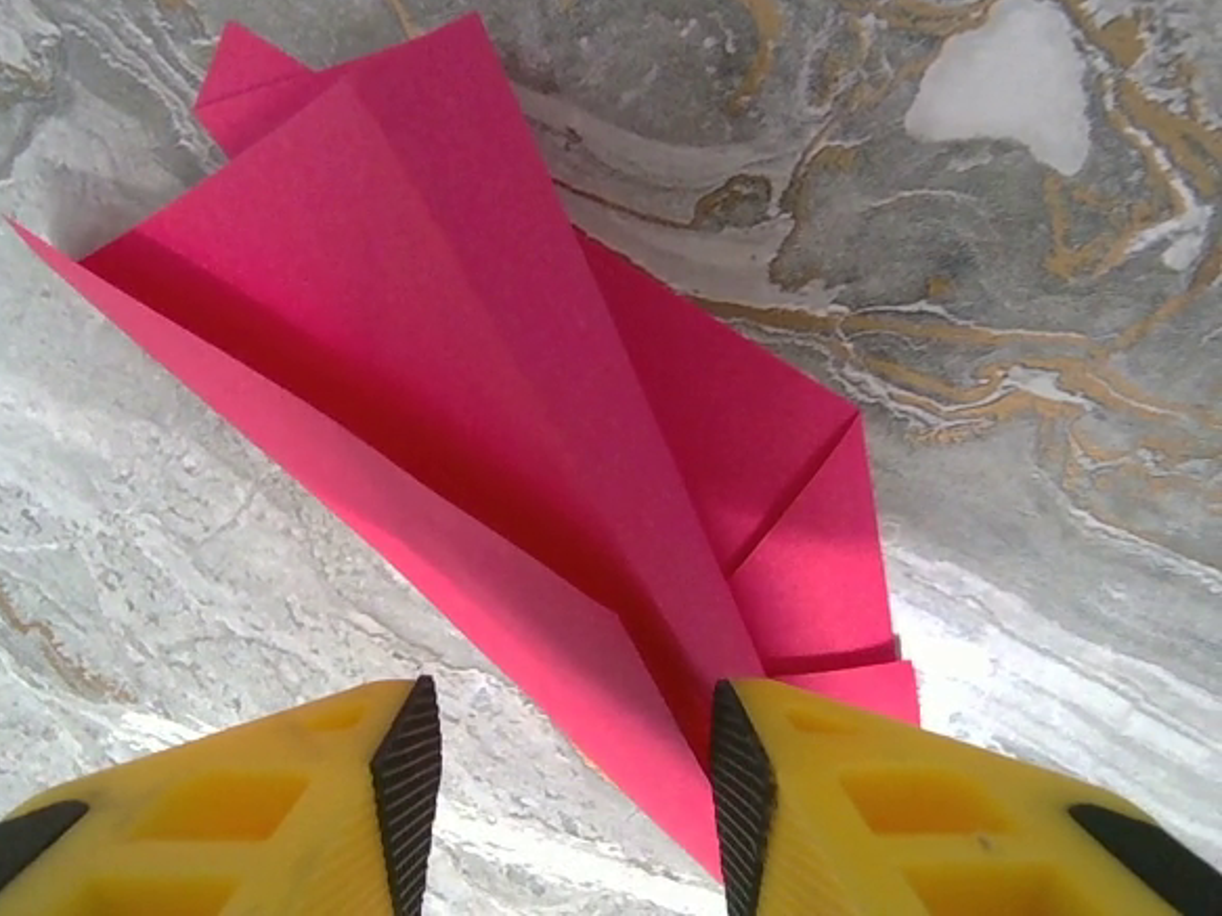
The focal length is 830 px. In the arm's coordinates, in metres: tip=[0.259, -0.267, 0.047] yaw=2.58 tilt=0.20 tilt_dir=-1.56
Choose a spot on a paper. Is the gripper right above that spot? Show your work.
Paper: at (627, 497)
Spot straight below the gripper: (591, 614)
Gap right in the image: about 0.005 m
Gap up in the image: about 0.018 m
Image right, in the arm's axes = (cos(yaw), sin(yaw)) = (cos(2.58), sin(2.58)) = (-0.846, 0.533)
Image up, in the arm's axes = (-sin(yaw), cos(yaw)) = (-0.533, -0.846)
Move = gap right * image right + gap up * image up = 0.005 * (-0.846, 0.533) + 0.018 * (-0.533, -0.846) = (-0.014, -0.013) m
Goal = tip + move = (0.259, -0.267) + (-0.014, -0.013) = (0.245, -0.280) m
Length of the move = sqrt((-0.014)^2 + (-0.013)^2) = 0.019 m
Lined up (within 0.02 m)? 0.019 < 0.02, so yes
